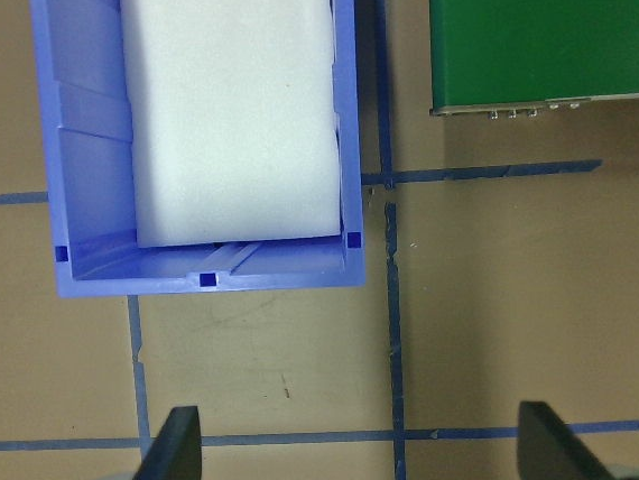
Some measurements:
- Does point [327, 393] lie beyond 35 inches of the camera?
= No
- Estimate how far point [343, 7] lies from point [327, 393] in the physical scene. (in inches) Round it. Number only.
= 13
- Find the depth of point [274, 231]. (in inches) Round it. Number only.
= 17
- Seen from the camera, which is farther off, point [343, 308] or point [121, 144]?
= point [343, 308]
